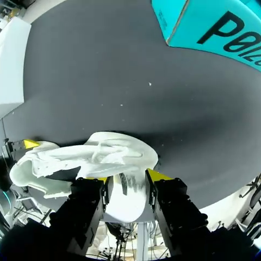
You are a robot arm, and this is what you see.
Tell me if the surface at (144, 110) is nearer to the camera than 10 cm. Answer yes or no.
no
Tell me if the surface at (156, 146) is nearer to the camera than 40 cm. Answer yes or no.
yes
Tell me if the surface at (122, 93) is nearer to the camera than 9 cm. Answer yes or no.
no
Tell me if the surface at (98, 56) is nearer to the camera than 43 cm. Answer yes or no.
yes
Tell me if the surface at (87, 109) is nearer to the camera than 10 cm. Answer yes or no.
no
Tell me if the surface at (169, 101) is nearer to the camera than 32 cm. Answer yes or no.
yes
